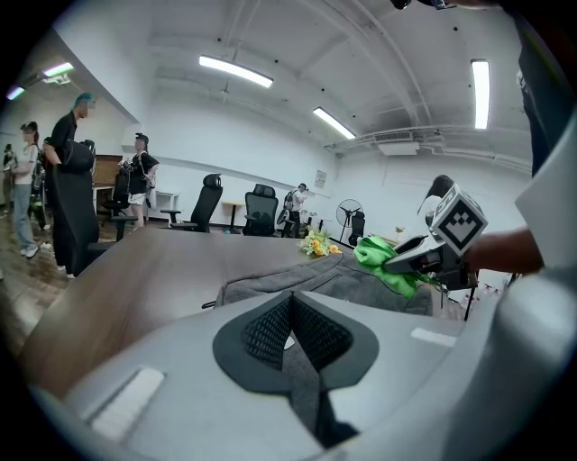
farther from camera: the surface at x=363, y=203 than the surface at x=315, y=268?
yes
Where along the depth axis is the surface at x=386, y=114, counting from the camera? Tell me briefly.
Approximately 6.9 ft.
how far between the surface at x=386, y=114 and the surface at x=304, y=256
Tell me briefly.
12.0 ft or so.
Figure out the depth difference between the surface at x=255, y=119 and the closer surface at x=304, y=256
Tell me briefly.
About 7.2 ft further away.
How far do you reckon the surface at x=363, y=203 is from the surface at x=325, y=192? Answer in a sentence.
The distance is about 4.5 ft.
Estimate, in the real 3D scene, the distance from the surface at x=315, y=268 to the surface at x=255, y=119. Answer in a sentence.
It comes to 12.5 ft.
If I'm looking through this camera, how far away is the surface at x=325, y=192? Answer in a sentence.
The surface at x=325, y=192 sits about 15.0 ft away.
